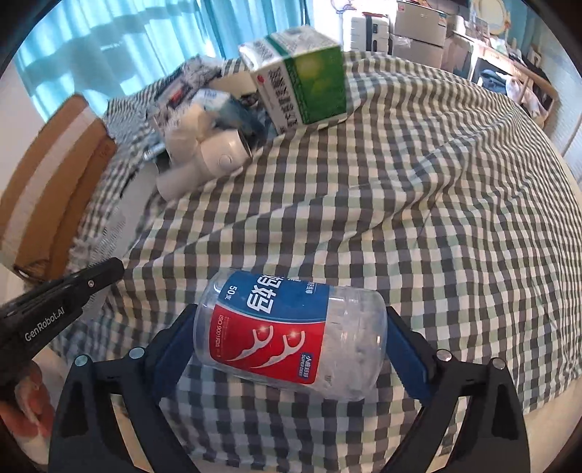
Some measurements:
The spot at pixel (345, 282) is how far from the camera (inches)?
6.0 inches.
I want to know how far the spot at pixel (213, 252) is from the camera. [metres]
0.169 metres.
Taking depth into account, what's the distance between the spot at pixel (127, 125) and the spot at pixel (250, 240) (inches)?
16.1 inches.
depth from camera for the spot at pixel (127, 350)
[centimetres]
14.2 centimetres.
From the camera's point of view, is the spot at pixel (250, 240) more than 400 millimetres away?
No.
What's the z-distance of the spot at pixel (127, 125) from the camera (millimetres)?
314 millimetres.
